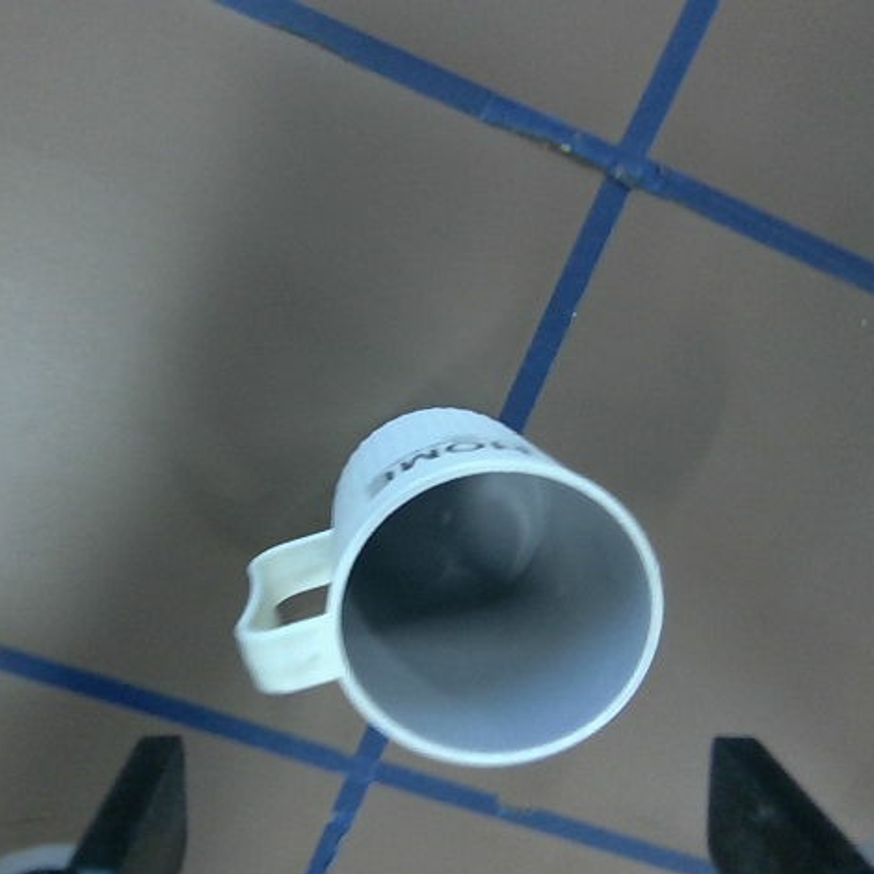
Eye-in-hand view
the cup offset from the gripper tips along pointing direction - 0.14m
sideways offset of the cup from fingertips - 0.03m right
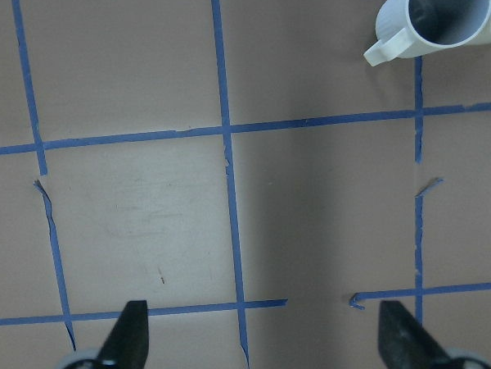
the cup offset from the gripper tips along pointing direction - 0.31m
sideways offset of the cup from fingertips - 0.23m right
